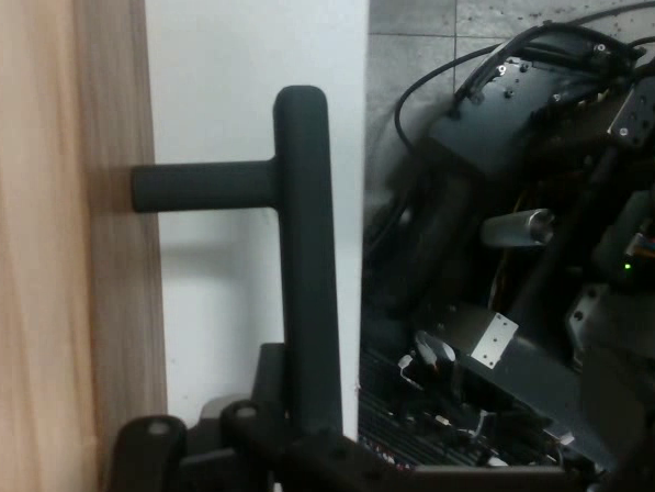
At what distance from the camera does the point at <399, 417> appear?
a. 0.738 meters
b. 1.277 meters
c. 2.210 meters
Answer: a
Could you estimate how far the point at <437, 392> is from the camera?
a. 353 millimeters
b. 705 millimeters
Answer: b
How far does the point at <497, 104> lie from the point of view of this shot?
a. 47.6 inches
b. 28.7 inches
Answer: b
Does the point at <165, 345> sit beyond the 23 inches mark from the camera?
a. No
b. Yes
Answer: a
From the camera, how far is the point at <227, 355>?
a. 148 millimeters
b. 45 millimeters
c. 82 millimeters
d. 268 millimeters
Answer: d
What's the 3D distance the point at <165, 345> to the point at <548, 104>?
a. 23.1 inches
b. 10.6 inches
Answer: a
